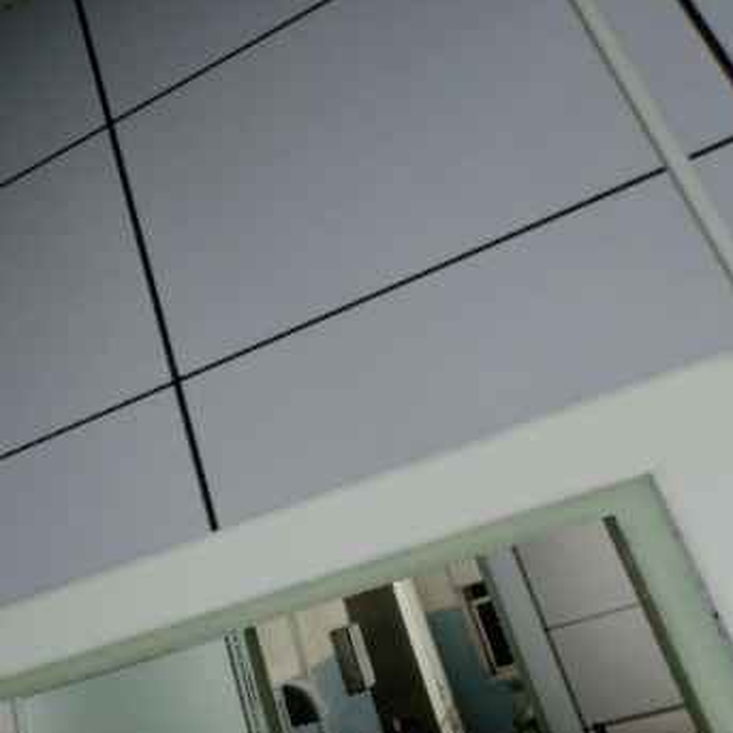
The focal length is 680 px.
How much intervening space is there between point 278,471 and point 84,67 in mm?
825

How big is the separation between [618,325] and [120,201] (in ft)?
2.53

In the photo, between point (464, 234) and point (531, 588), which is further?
point (531, 588)

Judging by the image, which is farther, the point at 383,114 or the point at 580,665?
the point at 580,665

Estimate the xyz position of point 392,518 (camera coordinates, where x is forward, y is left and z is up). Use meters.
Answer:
(0.86, -0.03, -0.19)

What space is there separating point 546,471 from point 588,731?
3375 millimetres

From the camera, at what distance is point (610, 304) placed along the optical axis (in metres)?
0.87

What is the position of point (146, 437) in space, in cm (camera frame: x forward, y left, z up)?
(98, 33, -11)

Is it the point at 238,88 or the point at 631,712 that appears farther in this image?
the point at 631,712

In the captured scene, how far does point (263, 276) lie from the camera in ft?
3.26

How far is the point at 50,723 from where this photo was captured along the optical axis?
4.02 metres

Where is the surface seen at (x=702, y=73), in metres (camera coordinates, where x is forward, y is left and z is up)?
(0.91, -0.40, 0.36)

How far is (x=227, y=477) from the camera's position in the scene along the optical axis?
937 mm

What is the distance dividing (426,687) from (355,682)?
90 cm

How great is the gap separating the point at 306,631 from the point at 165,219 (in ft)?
18.7

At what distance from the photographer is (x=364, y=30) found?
41.2 inches

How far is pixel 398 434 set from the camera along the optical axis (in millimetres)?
896

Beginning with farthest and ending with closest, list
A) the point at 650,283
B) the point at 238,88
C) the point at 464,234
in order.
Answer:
the point at 238,88 → the point at 464,234 → the point at 650,283

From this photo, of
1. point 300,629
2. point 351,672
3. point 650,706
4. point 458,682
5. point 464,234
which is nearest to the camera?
point 464,234

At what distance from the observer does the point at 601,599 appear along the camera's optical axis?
3729 mm

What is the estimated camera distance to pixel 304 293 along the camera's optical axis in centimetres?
97

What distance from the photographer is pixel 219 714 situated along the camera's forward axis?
3902 millimetres

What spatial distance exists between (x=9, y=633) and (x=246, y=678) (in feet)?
11.1
